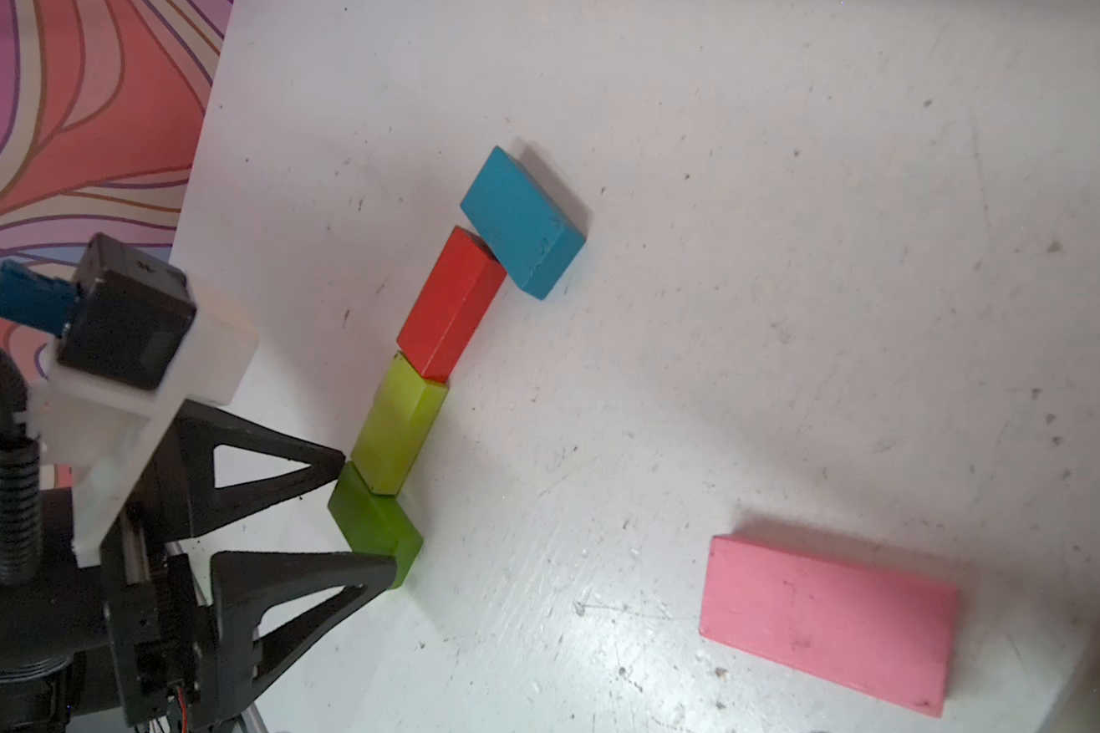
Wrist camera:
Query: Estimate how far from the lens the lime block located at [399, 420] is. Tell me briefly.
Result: Close to 270 mm.
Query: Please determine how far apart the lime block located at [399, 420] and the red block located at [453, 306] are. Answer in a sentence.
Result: My estimate is 59 mm.
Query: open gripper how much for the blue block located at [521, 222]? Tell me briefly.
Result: roughly 33 mm
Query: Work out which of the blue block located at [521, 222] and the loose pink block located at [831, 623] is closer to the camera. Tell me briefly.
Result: The loose pink block, by the look of it.
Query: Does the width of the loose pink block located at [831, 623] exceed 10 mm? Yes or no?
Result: Yes.
